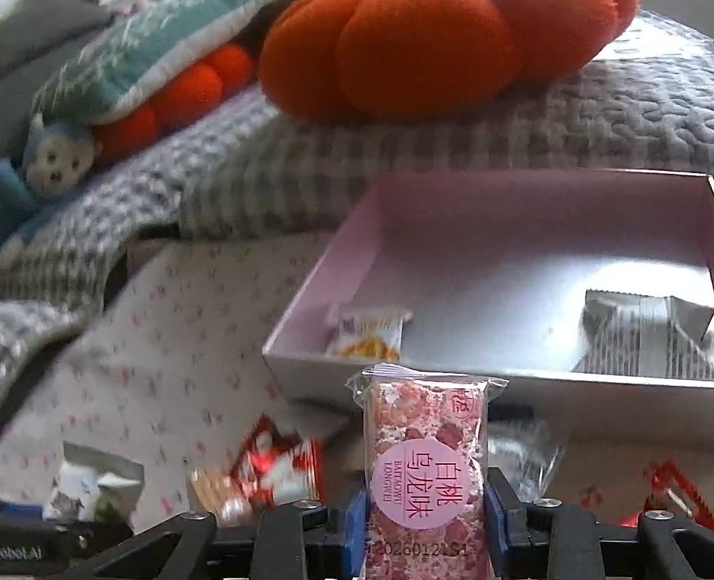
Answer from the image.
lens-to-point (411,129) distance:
415 mm
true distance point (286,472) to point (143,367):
210 mm
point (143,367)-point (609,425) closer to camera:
point (609,425)
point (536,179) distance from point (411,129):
118 mm
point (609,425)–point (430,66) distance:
272 mm
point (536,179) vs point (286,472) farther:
point (536,179)
